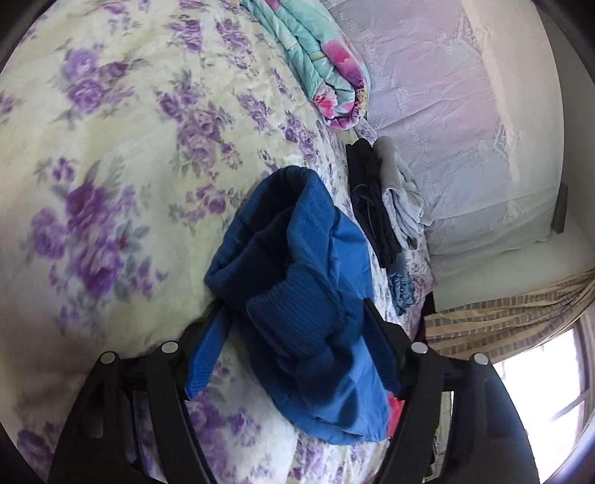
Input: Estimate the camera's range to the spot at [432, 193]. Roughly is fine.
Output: By my estimate, the spot at [432, 193] is 80 cm from the camera.
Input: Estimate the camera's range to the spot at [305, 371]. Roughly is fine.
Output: By my estimate, the spot at [305, 371] is 10 cm from the camera.
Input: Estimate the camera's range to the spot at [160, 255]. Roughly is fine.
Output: By my estimate, the spot at [160, 255] is 9 cm from the camera.
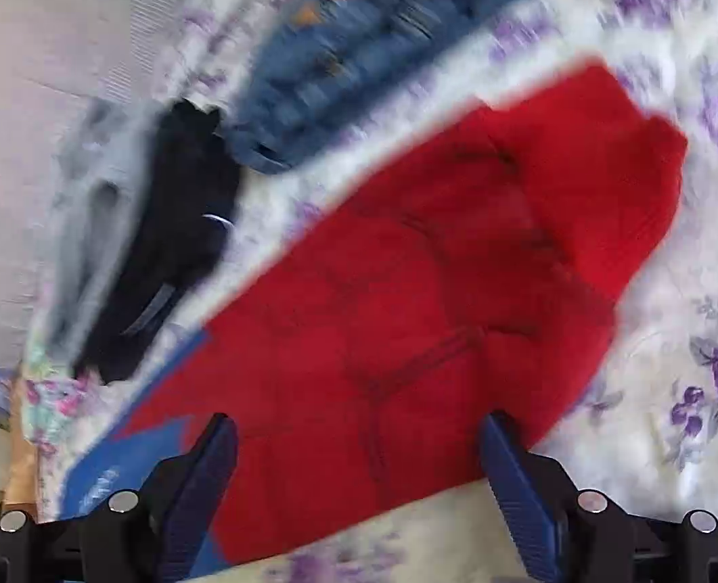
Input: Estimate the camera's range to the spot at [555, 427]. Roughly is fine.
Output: By my estimate, the spot at [555, 427] is 10 cm from the camera.
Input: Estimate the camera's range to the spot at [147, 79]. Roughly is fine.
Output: By my estimate, the spot at [147, 79] is 56 cm from the camera.
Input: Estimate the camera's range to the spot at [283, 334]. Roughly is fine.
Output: By my estimate, the spot at [283, 334] is 19 cm from the camera.
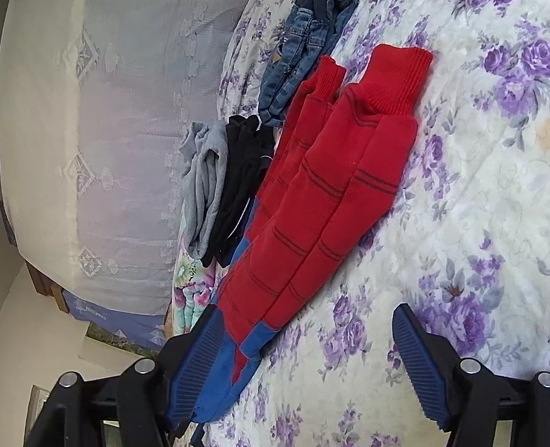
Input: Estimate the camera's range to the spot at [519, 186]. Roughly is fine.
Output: By my estimate, the spot at [519, 186] is 7 cm from the camera.
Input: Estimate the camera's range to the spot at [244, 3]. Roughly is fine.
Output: By my estimate, the spot at [244, 3] is 60 cm from the camera.
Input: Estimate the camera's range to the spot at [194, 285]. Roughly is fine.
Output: By my estimate, the spot at [194, 285] is 71 cm from the camera.
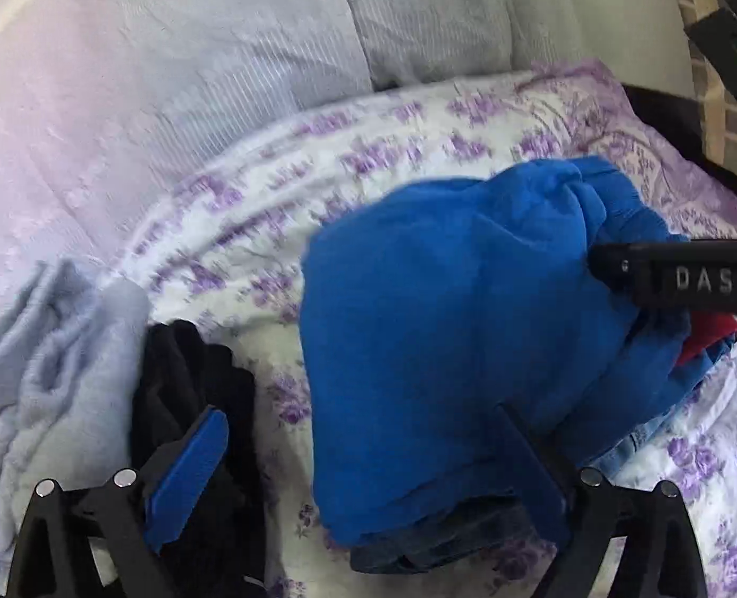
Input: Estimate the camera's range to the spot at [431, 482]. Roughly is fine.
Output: By my estimate, the spot at [431, 482] is 9 cm from the camera.
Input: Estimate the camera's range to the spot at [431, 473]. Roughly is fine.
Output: By my estimate, the spot at [431, 473] is 9 cm from the camera.
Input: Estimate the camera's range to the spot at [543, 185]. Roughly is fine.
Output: By my estimate, the spot at [543, 185] is 14 cm from the camera.
